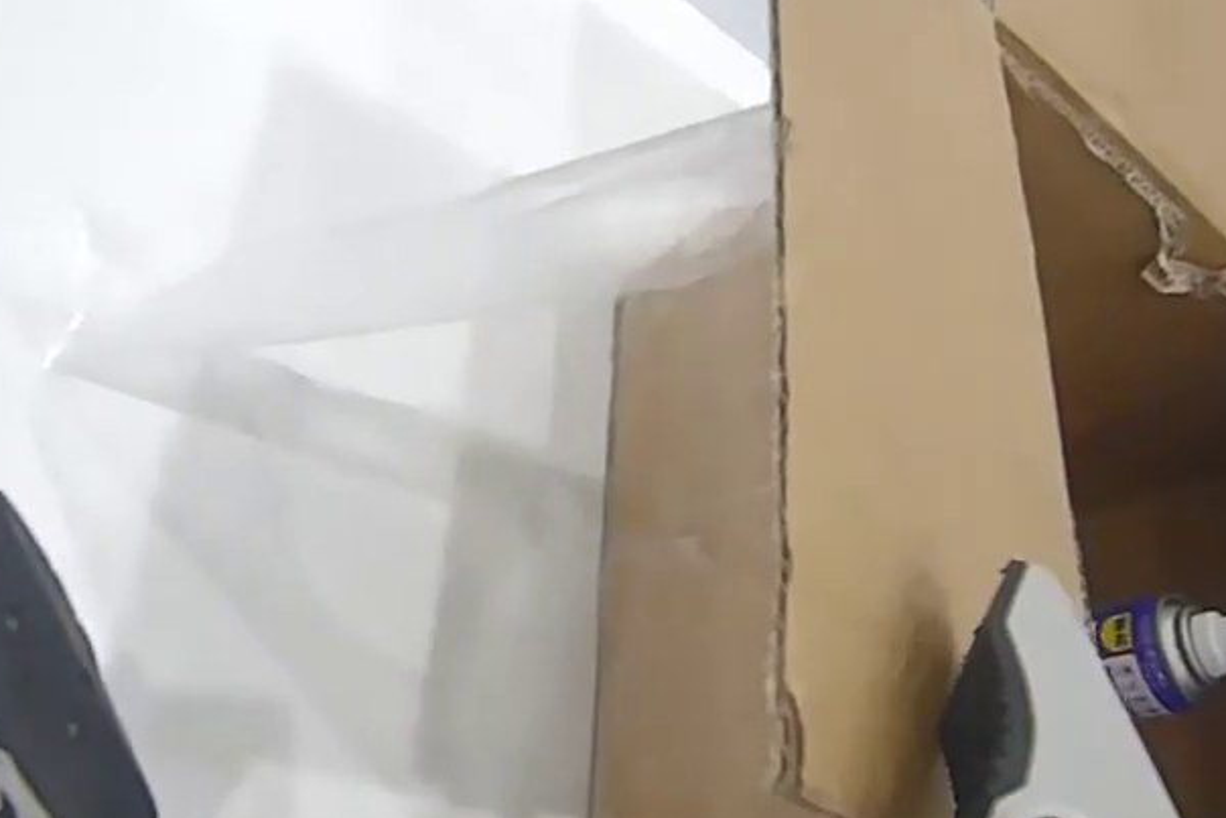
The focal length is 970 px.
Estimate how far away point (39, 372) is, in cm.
24.9
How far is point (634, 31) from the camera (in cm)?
44.8
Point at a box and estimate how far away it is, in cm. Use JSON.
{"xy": [1088, 411], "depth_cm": 41.7}
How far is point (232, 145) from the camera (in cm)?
30.5
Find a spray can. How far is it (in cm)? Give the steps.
Pixel: (1170, 650)
Edges: (1165, 596), (1198, 696)
Apparent size = √((1198 - 1165)² + (696 - 596)²) = 105 px
Physical size ≈ 3.7 cm
Depth = focal length · physical size / apparent size = 970 · 3.7 / 105 = 34.2 cm
